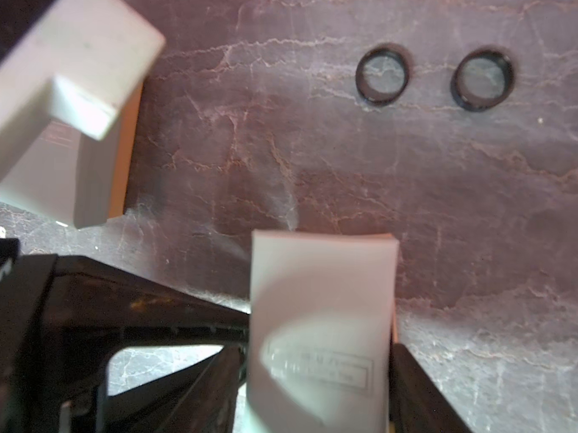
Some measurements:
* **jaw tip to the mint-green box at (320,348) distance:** 0.8 cm
